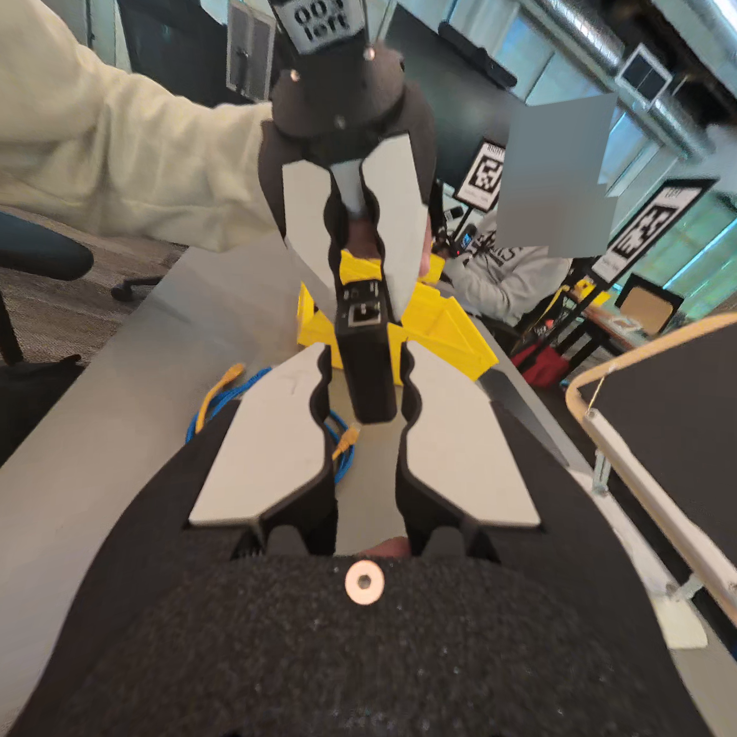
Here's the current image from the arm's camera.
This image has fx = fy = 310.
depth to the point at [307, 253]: 15.4 centimetres
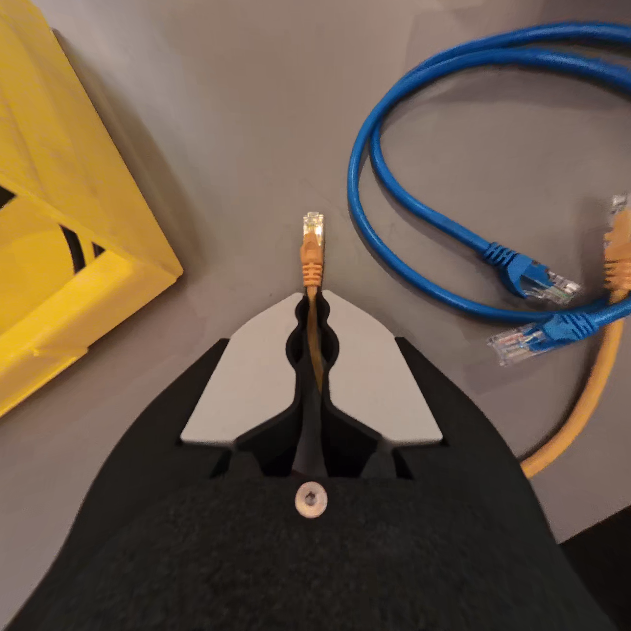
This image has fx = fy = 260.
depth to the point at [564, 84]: 13.7 centimetres
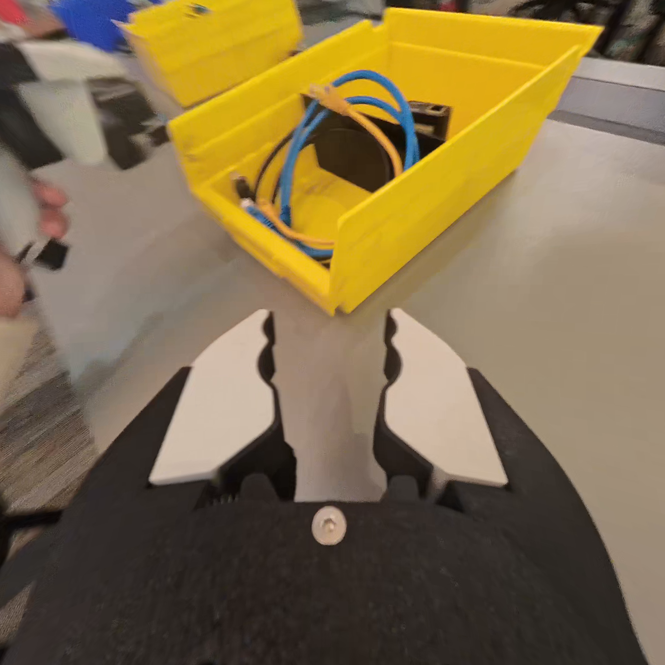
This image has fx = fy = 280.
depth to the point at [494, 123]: 18.9 centimetres
